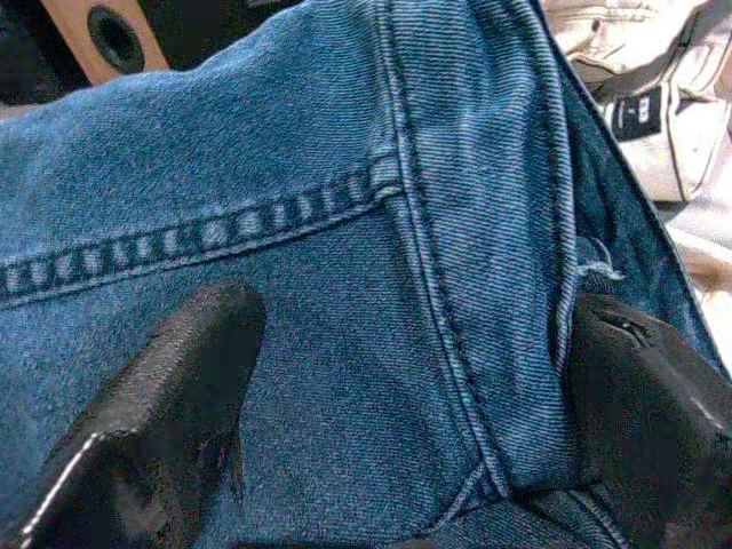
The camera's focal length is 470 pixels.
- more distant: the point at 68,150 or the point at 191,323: The point at 68,150.
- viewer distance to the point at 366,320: 104mm.
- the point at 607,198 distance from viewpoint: 104mm.
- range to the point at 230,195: 109mm.
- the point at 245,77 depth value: 110mm.
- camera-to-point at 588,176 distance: 103mm.
